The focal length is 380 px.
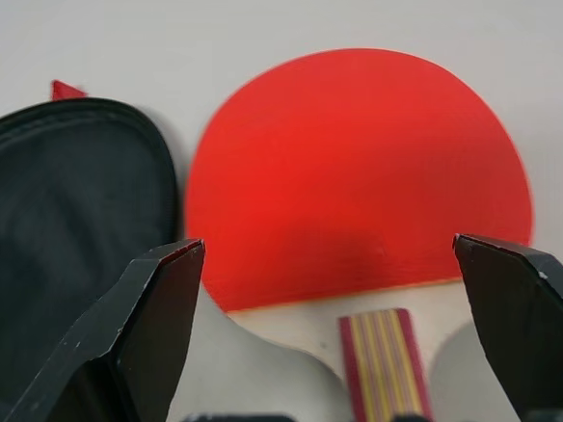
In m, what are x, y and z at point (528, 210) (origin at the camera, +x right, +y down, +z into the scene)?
(0.096, 0.000, 0.145)

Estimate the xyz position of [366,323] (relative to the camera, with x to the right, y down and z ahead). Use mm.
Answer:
(30, 40, 133)

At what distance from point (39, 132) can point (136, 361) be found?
22.2 centimetres

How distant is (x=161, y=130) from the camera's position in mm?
218

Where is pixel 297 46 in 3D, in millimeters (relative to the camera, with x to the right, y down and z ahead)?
(10, -103, 235)

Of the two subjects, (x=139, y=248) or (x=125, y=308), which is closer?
(x=125, y=308)

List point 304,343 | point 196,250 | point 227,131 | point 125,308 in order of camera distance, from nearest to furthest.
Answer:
1. point 125,308
2. point 196,250
3. point 304,343
4. point 227,131

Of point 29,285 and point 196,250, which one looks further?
point 29,285

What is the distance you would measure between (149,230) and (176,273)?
4.45 inches

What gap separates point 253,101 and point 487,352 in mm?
155

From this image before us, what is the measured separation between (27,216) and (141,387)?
18.5 centimetres

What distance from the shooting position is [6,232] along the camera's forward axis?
0.667ft

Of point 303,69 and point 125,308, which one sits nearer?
point 125,308

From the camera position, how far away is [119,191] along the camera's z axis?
200 mm

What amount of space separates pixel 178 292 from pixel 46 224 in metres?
0.158

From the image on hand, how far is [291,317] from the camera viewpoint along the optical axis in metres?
0.143

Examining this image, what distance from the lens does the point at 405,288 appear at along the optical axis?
0.463 feet

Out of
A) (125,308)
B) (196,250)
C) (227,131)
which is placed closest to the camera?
(125,308)

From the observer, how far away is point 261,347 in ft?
0.509

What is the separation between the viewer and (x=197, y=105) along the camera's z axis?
222 mm

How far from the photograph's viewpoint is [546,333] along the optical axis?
6.7 cm

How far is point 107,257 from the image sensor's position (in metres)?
0.184

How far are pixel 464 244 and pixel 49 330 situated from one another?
0.582 ft
